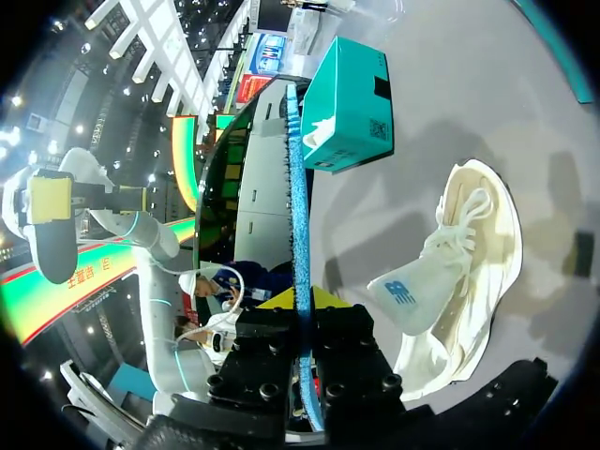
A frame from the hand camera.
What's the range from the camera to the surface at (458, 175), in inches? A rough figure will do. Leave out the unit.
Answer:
7
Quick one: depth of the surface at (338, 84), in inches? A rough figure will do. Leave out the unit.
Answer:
13
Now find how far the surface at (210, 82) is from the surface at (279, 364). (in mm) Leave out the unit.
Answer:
8281
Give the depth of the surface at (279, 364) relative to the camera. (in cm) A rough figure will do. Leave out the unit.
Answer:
6
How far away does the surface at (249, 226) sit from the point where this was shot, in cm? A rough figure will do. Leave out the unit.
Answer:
252
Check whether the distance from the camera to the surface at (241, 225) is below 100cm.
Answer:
No
